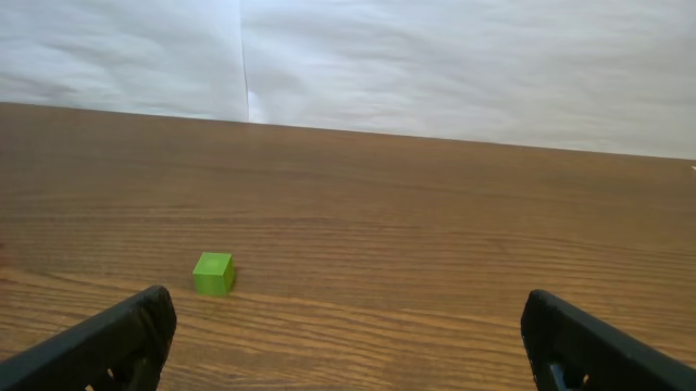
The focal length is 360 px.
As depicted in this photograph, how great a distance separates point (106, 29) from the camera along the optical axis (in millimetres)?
579

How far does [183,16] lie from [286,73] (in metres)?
0.18

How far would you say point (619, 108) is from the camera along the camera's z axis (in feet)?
1.88

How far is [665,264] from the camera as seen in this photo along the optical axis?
15.06 inches

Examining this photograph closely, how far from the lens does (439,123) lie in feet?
2.02

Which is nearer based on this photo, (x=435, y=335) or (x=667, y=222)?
(x=435, y=335)

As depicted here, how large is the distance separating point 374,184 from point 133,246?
29.6 cm

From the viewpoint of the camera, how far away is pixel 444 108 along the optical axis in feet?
1.96

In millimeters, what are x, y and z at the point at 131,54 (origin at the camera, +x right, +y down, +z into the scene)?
(-365, -245, 599)

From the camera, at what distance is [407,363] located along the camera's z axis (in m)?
0.27

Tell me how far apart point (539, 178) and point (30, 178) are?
70.0 centimetres

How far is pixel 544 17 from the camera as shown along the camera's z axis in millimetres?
510

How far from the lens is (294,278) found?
338 mm

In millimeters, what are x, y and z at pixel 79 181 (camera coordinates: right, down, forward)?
(-345, -23, 457)

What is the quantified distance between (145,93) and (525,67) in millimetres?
647

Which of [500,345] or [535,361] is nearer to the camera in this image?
[535,361]

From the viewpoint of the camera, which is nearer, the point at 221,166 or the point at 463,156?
the point at 221,166
